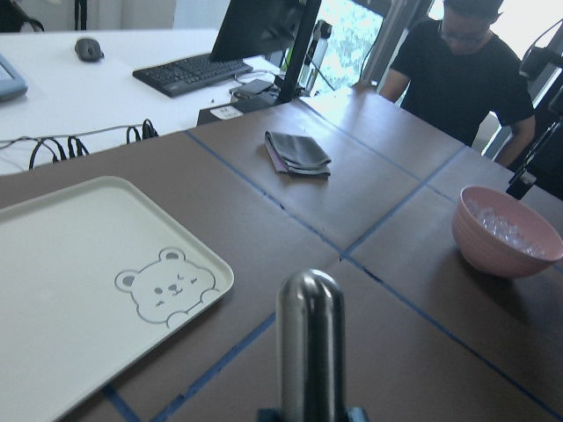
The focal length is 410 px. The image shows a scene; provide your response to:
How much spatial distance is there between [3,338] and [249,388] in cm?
24.8

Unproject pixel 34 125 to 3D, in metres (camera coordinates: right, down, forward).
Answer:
(-0.497, -0.177, 0.820)

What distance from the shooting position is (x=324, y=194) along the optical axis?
774mm

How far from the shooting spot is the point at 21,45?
1.038 m

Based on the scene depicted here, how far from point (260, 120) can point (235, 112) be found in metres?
0.118

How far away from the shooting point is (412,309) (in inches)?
24.02

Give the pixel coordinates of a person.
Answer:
[461,66]

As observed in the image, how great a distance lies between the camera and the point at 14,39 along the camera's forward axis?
105.2cm

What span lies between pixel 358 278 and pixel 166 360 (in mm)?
313

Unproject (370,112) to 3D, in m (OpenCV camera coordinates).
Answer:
(0.257, -0.294, 1.186)

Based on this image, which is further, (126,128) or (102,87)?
(102,87)

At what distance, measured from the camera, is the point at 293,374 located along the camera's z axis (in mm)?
113

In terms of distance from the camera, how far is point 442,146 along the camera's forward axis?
1160 mm

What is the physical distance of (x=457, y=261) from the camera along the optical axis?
2.449ft

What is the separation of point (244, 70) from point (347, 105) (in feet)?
1.275

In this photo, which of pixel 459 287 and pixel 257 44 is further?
pixel 257 44

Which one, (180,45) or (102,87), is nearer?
(102,87)

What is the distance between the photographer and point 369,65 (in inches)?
51.91
